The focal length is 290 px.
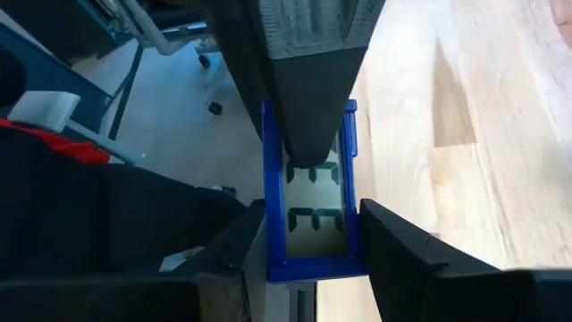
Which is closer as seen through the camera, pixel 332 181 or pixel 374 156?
pixel 332 181

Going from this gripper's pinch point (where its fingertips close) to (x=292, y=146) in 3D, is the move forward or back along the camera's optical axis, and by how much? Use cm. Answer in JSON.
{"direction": "back", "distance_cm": 1.9}

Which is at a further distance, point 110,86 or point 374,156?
point 110,86

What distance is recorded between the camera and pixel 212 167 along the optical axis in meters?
1.39

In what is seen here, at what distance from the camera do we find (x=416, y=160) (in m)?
0.24

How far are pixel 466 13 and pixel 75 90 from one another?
2.11 metres

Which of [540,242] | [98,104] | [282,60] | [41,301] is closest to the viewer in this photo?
[41,301]

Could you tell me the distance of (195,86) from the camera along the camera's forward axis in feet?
5.44

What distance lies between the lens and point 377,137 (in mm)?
262

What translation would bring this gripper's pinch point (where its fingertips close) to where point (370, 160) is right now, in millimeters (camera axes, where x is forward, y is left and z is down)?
(147, -59, -19)

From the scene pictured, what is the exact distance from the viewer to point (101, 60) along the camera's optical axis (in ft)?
7.18

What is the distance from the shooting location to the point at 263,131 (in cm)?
10.4

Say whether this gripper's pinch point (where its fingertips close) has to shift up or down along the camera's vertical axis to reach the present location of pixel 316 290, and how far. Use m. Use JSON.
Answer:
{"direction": "down", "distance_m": 0.084}

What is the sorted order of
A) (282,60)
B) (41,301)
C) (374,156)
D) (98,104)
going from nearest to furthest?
(41,301) → (282,60) → (374,156) → (98,104)

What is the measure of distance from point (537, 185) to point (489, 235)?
5.0 centimetres

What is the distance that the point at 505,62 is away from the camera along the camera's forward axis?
0.811ft

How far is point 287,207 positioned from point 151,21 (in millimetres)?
1162

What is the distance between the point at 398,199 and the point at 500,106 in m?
0.11

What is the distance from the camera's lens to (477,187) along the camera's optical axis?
218 millimetres

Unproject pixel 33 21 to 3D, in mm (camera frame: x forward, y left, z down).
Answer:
(1941, 1749, -946)

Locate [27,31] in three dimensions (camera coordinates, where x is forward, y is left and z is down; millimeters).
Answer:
(1982, 1829, -892)

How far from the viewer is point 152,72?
187.6 cm

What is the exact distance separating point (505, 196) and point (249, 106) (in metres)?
0.20

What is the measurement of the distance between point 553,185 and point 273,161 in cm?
21.5

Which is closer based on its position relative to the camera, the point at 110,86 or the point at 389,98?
the point at 389,98

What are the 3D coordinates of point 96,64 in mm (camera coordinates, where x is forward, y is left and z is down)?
(2193, 1500, -736)

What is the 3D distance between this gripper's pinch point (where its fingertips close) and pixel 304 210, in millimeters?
9
